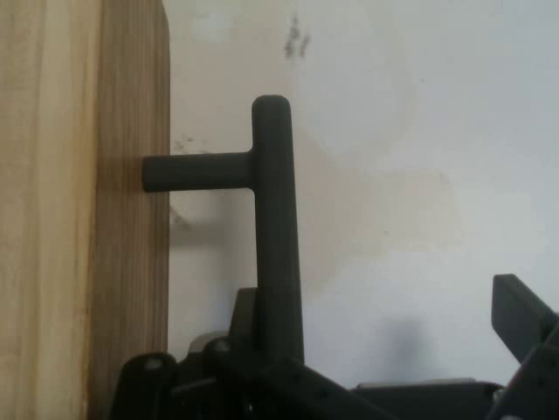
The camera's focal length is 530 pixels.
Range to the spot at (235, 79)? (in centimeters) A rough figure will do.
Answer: 28 cm.
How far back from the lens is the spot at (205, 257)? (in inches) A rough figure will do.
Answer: 10 in.
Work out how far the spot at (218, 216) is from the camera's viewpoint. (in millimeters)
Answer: 263 mm.
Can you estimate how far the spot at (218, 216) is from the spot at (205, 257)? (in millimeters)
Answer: 22 mm.
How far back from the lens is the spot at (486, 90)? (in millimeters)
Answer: 286 mm.
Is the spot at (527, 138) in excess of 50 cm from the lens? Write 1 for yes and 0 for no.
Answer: 0
